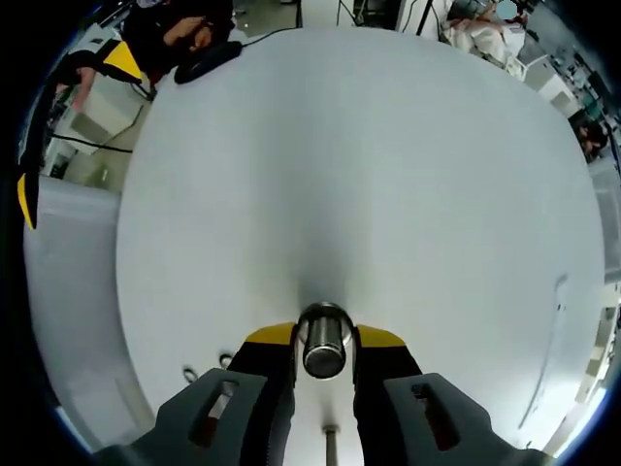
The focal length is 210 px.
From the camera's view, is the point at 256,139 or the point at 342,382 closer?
the point at 342,382

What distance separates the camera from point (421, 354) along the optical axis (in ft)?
0.423

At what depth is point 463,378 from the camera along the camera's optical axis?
12.1 centimetres

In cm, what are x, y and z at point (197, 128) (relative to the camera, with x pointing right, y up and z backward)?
(-12.7, 11.5, -16.9)

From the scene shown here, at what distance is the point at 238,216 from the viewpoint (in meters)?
0.152

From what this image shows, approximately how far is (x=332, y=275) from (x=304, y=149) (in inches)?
4.02

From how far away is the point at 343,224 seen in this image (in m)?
0.147

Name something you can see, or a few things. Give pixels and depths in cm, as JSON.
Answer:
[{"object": "large silver steel bolt", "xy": [324, 353], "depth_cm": 7.5}]

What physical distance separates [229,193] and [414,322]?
177mm

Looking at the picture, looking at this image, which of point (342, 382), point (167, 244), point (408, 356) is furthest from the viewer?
point (167, 244)

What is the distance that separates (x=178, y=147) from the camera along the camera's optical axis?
0.167m

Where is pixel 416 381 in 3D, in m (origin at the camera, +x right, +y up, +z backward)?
(0.035, -0.051, -0.054)

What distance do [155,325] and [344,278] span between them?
0.185 metres

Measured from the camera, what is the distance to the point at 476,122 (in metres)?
0.160

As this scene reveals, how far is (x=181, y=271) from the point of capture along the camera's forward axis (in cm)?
14.7

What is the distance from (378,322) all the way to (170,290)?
0.577ft

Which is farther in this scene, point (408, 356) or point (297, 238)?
point (297, 238)

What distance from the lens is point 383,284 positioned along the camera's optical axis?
13.9cm
